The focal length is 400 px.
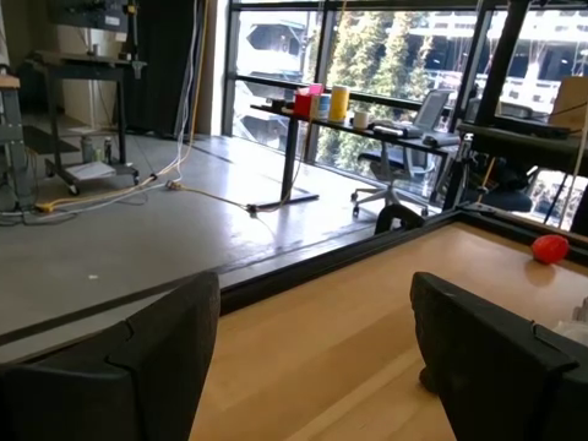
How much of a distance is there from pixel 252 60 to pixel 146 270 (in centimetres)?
313.6

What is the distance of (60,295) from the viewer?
5.674 ft

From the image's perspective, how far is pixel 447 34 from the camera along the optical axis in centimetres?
314.3

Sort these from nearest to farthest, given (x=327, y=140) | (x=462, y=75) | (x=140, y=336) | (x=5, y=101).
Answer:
(x=140, y=336), (x=5, y=101), (x=462, y=75), (x=327, y=140)

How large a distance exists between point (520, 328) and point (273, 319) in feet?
1.170

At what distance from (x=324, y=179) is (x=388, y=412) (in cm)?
363.6

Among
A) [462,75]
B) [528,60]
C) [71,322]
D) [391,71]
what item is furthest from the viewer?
[391,71]

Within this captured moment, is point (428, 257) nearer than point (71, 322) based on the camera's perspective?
Yes

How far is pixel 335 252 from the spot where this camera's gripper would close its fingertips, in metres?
0.447

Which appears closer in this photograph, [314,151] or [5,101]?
[5,101]

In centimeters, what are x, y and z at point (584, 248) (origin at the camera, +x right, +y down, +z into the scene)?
(54.2, 5.1, 74.9)

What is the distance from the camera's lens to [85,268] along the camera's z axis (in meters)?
1.955

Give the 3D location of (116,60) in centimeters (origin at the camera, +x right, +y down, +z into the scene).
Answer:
(-119.8, -108.1, 263.5)

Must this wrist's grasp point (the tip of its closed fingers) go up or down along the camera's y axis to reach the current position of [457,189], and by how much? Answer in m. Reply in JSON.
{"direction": "up", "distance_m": 0.139}

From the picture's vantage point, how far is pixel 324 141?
403.6 centimetres

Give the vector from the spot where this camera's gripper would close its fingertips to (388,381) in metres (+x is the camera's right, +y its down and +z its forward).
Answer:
(0.077, 0.121, 0.239)

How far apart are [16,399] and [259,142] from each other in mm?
4605

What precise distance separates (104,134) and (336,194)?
2.275 m

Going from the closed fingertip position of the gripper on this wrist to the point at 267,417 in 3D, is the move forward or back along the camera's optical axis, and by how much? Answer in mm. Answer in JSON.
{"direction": "forward", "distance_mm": 187}

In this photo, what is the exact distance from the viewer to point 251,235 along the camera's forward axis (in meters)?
2.527

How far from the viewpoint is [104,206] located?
2704 millimetres

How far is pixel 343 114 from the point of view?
7.841 feet

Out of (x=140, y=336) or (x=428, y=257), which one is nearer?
(x=140, y=336)

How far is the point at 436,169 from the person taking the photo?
3104 millimetres

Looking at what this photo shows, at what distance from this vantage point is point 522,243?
0.741m

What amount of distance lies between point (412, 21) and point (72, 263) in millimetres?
3099

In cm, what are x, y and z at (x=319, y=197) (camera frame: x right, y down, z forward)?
(20.8, -19.2, 336.9)
